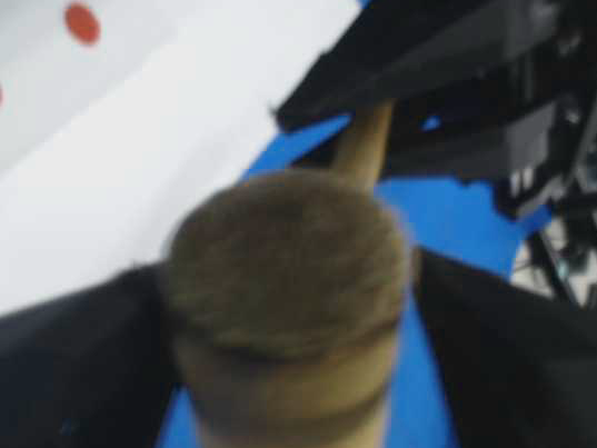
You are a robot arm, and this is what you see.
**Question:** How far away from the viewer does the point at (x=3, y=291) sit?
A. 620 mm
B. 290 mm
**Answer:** B.

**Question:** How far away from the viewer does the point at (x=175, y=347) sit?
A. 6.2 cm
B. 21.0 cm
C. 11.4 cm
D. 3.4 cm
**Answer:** C.

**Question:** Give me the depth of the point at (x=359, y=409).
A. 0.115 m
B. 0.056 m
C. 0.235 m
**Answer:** A.

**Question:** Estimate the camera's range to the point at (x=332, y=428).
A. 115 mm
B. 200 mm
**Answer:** A.

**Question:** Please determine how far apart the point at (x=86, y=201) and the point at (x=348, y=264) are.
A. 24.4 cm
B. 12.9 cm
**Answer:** A.

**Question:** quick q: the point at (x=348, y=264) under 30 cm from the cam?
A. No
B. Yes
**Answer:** B.

